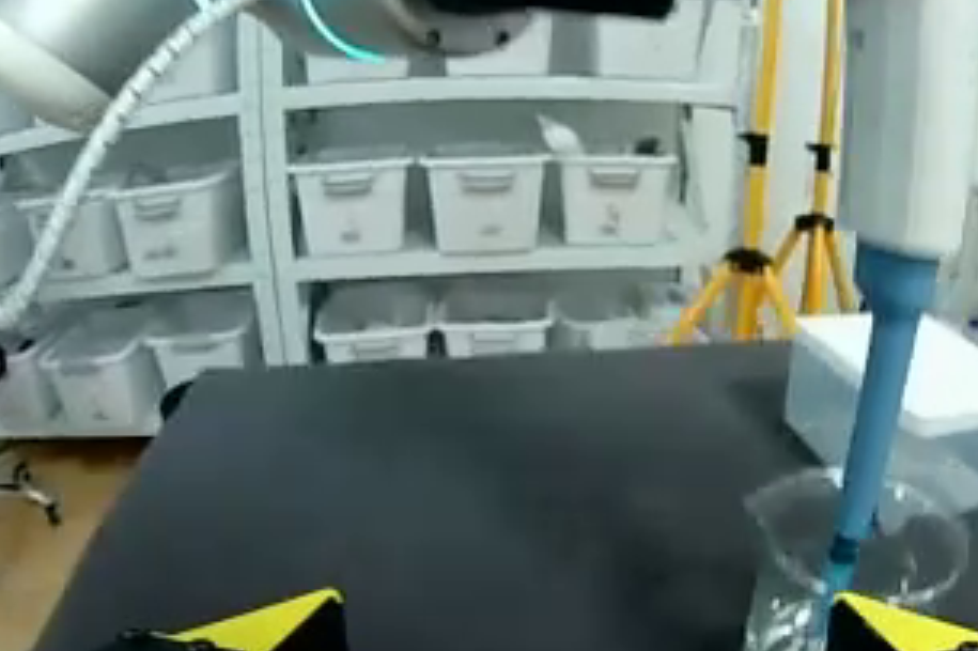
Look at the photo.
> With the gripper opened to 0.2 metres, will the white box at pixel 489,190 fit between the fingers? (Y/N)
N
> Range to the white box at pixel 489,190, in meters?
about 1.50 metres
